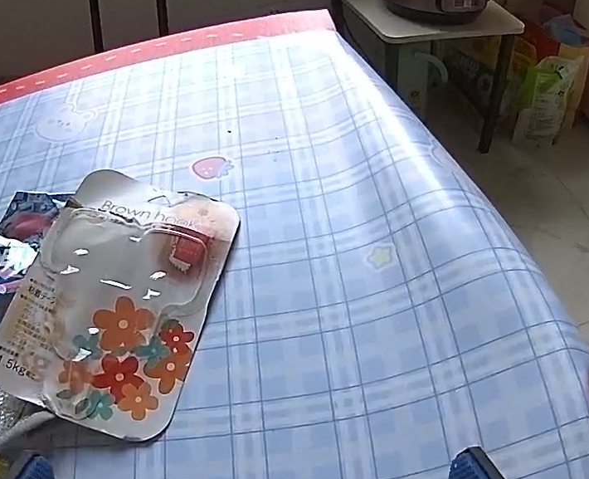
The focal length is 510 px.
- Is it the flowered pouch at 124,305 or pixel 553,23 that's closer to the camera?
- The flowered pouch at 124,305.
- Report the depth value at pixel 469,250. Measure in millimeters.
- Approx. 261 mm.
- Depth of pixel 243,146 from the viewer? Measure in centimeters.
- Approx. 37.8 cm.
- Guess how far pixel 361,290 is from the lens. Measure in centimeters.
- Approx. 28.2 cm.
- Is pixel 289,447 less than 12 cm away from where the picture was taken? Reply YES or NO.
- NO.
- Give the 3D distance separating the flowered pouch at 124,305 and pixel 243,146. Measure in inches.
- Approx. 6.3 in.
